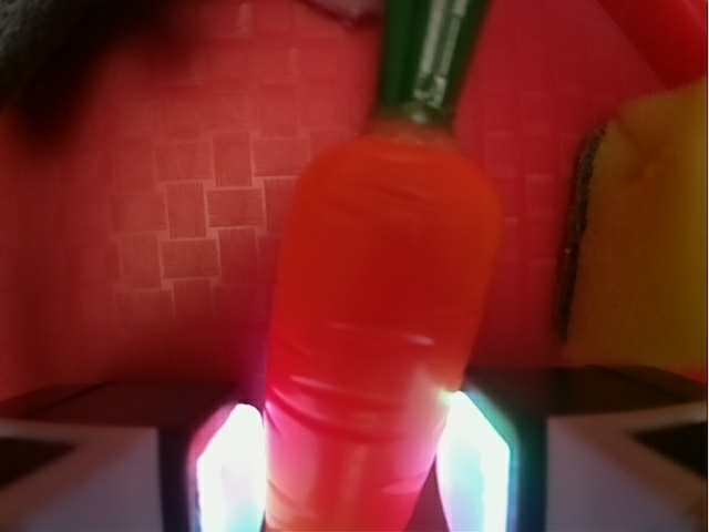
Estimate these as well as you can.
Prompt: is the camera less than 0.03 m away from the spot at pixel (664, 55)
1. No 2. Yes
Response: 1.

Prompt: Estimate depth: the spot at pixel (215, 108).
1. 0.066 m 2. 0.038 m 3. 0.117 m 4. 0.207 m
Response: 1.

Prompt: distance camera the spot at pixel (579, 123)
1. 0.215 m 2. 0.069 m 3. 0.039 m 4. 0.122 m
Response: 2.

